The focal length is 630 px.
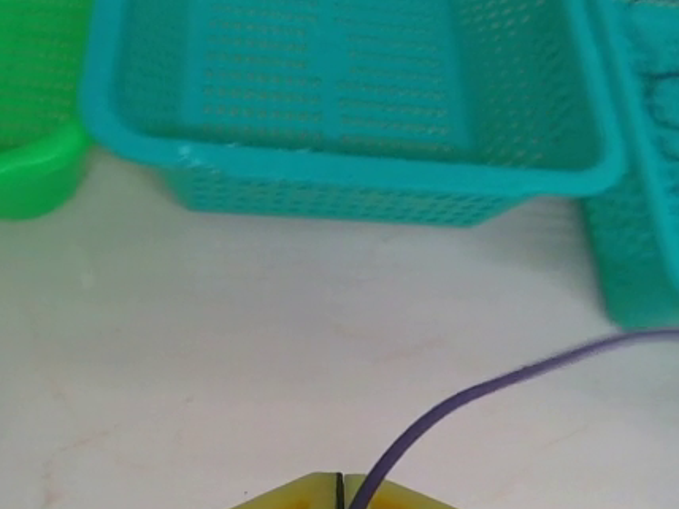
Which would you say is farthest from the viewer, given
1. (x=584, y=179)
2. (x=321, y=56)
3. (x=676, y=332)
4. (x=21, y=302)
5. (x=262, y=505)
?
(x=321, y=56)

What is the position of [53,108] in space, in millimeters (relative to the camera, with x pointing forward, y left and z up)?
(384, 177, 90)

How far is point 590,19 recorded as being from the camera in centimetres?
35.8

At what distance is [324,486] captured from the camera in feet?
0.28

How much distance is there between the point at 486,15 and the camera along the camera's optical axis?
0.43m

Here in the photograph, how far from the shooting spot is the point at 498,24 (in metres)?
0.42

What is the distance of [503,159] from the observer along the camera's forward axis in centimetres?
39.3

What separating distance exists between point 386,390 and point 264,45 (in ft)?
0.83

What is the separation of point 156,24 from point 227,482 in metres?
0.25

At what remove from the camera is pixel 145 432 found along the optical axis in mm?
312

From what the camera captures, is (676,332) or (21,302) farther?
(676,332)

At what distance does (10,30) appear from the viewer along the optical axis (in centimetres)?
40.6

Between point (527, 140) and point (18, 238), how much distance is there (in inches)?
11.77

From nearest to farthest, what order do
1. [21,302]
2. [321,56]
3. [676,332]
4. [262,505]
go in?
[262,505]
[21,302]
[676,332]
[321,56]

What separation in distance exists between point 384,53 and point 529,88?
0.12m

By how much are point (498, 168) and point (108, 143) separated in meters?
0.17

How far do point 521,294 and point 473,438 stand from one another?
97 mm

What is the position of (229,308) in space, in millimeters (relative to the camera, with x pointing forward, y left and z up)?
(350, 62, -30)

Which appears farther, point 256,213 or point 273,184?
point 256,213

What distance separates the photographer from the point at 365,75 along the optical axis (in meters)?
0.44

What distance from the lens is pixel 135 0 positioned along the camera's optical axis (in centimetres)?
31.3

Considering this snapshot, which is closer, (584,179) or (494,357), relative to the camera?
(584,179)

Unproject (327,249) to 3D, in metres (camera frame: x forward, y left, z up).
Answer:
(0.377, 0.007, 0.003)
